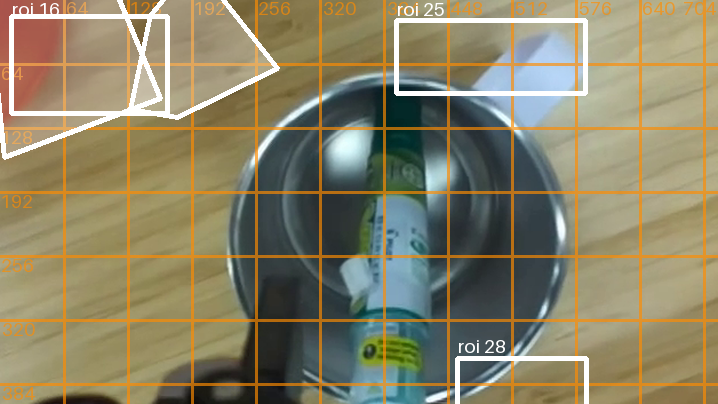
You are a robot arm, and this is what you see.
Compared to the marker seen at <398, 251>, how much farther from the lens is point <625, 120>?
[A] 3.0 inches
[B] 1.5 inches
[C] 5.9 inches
[A]

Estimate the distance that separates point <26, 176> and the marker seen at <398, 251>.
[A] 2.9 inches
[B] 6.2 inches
[B]

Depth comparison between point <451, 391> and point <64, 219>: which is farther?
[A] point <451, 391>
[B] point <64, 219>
[B]

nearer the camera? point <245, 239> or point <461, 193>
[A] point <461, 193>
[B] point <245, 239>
[B]

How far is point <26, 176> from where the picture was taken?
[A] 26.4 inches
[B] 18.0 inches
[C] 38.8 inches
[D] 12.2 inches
[D]

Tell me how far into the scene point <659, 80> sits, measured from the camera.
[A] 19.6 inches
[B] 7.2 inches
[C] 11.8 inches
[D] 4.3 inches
[C]

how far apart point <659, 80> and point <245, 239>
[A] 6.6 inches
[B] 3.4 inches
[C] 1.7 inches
[A]

